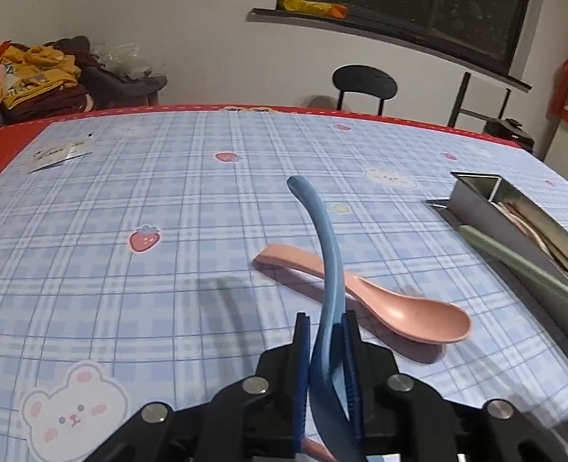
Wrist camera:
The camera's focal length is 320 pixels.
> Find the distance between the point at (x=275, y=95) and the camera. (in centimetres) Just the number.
122.8
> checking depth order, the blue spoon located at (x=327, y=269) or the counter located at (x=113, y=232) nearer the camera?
blue spoon
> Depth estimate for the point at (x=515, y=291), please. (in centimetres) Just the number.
22.6
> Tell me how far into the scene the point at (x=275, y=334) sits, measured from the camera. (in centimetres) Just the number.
17.9
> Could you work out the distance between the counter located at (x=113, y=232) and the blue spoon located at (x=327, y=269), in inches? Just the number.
7.4
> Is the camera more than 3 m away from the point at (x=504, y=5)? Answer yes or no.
no
